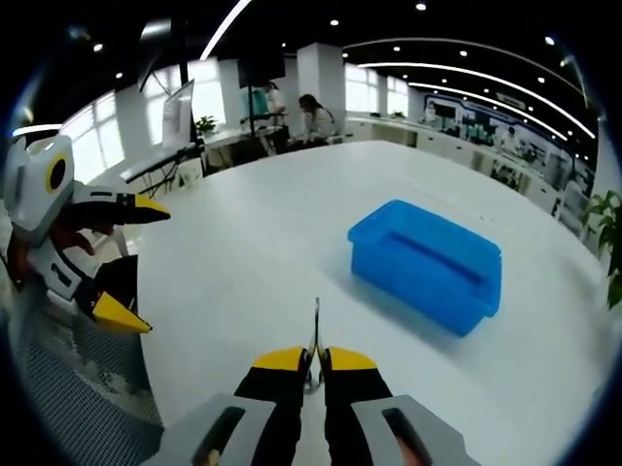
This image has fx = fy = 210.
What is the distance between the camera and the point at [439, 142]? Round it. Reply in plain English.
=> Around 6 ft.
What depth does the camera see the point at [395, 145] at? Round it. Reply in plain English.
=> Estimated at 3 ft.
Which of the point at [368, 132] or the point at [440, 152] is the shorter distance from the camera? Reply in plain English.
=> I'd say the point at [440, 152].
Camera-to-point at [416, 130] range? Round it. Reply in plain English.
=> 7 ft or so.
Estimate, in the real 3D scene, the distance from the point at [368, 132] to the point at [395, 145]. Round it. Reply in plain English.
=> My estimate is 7 ft.
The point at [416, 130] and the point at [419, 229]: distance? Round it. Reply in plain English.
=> I'd say 9 ft.
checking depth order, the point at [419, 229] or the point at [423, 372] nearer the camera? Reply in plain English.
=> The point at [423, 372] is the nearer one.
